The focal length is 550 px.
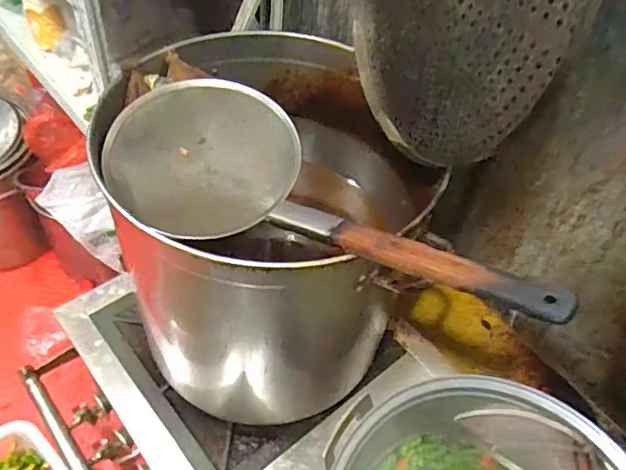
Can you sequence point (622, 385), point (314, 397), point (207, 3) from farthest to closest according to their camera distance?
point (207, 3), point (314, 397), point (622, 385)

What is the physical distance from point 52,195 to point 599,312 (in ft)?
3.54

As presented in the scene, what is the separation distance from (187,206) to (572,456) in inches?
23.61

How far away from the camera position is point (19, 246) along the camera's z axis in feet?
5.17

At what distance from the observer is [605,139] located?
0.74 m

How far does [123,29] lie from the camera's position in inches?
48.39

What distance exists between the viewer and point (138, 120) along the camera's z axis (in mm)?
778

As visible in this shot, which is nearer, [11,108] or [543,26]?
[543,26]

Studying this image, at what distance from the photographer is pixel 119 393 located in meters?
1.08

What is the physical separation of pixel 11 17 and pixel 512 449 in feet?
4.62

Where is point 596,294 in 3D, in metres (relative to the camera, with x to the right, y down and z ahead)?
(0.445, 0.093, 0.858)

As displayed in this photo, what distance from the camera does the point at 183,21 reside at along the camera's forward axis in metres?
1.32

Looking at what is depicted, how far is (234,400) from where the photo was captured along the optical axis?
1007 millimetres

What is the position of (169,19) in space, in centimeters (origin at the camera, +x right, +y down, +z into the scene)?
(-34.5, -51.9, 131.8)

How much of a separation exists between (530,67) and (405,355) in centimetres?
68.9

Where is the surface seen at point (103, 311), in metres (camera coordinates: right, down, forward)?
(-0.431, 0.157, 1.127)

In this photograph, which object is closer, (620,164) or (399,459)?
(620,164)

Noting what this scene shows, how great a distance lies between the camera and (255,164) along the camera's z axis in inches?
32.00

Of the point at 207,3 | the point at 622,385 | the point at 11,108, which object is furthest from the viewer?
the point at 11,108

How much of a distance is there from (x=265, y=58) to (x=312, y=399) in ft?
2.00

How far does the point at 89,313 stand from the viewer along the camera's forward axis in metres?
1.12

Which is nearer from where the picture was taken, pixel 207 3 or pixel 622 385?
pixel 622 385

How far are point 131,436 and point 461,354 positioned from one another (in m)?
0.69
